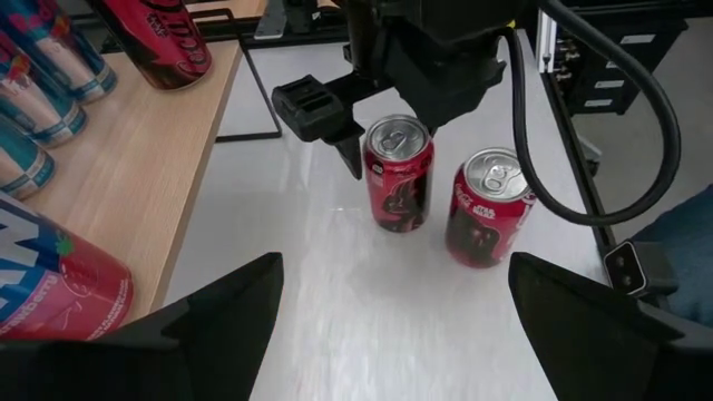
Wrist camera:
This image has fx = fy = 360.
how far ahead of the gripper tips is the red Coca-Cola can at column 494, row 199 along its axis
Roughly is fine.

The red Coca-Cola can at column 494, row 199: 0.16 m.

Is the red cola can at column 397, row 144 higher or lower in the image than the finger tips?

In the image, the red cola can at column 397, row 144 appears higher than the finger tips.

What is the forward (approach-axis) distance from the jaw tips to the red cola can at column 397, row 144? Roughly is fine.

Looks like 0.21 m.

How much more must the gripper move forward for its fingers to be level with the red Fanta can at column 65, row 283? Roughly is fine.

About 0.05 m, forward only.

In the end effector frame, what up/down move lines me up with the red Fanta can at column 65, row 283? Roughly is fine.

You need 0.04 m down.

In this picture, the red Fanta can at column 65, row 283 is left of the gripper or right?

It's left for the red Fanta can at column 65, row 283.

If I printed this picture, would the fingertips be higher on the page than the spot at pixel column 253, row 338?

Yes.

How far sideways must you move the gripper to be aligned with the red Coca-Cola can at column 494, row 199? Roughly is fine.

Around 0.09 m right.

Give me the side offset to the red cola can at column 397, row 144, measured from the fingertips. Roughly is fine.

About 0.02 m right, I think.

